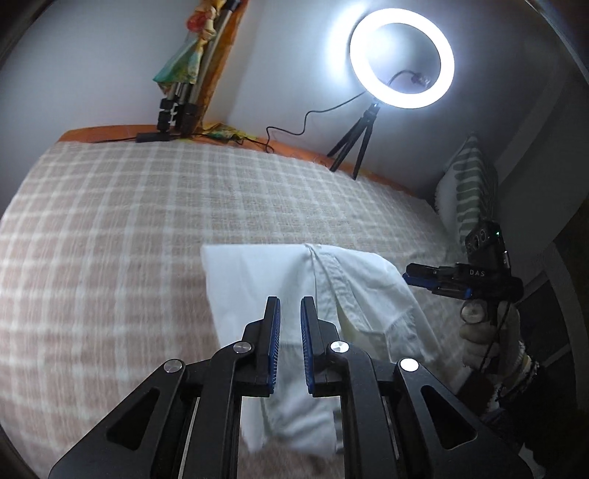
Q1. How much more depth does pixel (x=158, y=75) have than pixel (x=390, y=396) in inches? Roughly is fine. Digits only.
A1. 7

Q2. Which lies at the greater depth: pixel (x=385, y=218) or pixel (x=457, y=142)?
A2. pixel (x=457, y=142)

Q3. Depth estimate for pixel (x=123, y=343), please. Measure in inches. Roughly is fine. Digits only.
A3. 5

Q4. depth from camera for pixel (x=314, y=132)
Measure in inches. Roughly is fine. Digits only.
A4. 19

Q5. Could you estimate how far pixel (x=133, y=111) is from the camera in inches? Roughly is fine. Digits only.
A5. 12

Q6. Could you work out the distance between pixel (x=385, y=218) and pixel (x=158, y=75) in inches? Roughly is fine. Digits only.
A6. 21

